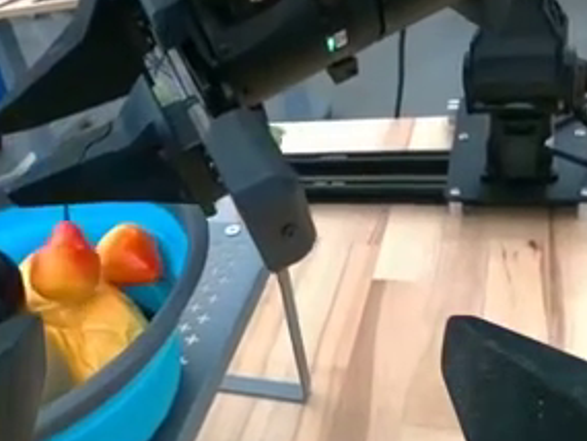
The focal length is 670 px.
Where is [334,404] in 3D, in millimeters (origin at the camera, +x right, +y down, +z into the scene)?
(28, 132, 486)

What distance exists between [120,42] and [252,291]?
0.16 m

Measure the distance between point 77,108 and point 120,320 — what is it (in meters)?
0.10

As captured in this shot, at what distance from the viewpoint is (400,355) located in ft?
1.69

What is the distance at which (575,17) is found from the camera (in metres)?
3.18

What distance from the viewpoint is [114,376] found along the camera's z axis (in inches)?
8.18

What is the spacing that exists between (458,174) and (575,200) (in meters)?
0.10

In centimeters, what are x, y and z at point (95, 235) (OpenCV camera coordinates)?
(-10.3, 0.8, 33.5)

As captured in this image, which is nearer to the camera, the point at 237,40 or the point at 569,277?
the point at 237,40

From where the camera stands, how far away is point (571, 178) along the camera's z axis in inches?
24.99

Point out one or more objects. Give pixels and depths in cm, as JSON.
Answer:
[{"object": "yellow fruit", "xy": [77, 328], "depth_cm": 27.6}]

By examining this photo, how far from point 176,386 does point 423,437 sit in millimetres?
225

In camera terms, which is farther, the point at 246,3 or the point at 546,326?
the point at 546,326

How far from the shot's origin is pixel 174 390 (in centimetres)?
28.5

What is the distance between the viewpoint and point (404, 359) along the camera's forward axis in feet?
1.69

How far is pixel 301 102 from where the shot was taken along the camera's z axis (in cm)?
269.8

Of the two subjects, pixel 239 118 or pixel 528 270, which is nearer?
pixel 239 118

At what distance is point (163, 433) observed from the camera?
0.29 metres
